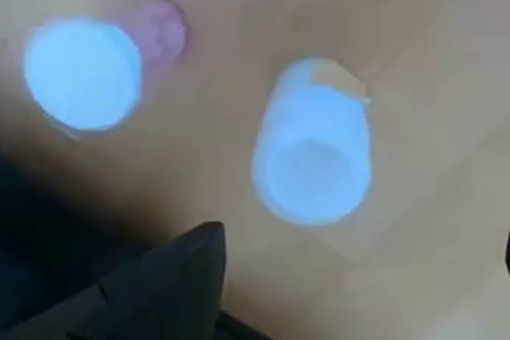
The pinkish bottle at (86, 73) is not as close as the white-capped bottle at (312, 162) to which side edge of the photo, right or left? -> right
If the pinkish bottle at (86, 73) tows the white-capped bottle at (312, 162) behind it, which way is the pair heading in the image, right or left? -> left
